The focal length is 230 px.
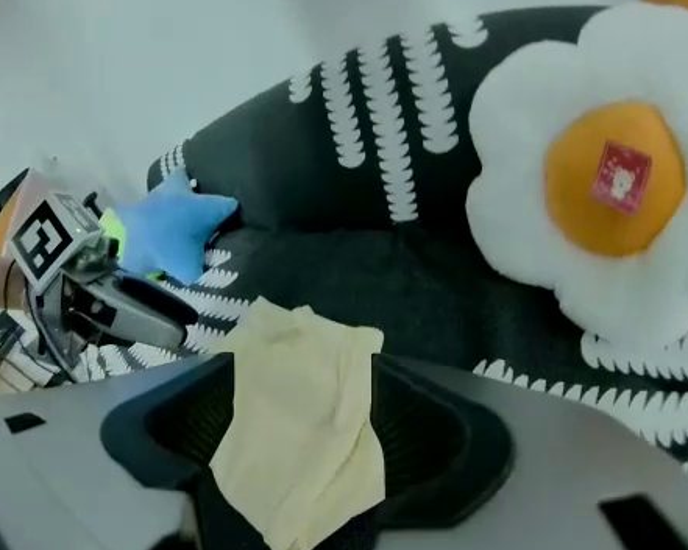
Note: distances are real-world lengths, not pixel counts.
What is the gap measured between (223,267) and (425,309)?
1.343 ft

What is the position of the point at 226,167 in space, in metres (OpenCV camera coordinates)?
(-0.273, -0.253, 0.474)

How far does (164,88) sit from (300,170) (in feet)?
1.68

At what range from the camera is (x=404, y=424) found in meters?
0.08

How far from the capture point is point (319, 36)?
275mm

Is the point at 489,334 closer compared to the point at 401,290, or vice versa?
the point at 489,334

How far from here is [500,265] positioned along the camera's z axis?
0.26 meters

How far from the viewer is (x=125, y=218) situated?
438mm

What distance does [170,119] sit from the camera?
0.48 metres

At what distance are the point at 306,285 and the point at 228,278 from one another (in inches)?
7.46

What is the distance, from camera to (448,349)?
232 mm

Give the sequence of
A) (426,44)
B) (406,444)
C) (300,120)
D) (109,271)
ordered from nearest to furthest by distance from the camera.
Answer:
(406,444) < (109,271) < (426,44) < (300,120)

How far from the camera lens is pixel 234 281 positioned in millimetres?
429

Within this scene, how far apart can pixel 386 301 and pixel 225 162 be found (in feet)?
1.55

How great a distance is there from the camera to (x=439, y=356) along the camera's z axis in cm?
23.1

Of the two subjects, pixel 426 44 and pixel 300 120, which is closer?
pixel 426 44

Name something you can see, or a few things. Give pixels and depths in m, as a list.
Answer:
- shorts (301,412): 0.220 m

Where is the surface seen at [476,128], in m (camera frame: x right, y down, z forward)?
(0.165, -0.166, 0.237)
